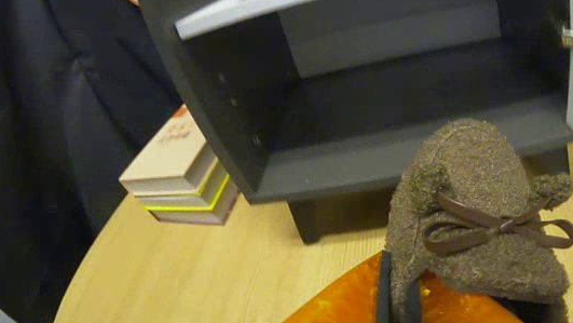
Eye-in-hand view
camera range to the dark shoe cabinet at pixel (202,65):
30.8 centimetres.
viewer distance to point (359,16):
47.4 centimetres.
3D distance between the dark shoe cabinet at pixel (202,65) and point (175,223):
36.3 centimetres.
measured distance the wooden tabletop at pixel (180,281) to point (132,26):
75.2 centimetres.
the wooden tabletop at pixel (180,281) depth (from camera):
46.5 centimetres.
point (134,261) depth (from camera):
53.8 centimetres.
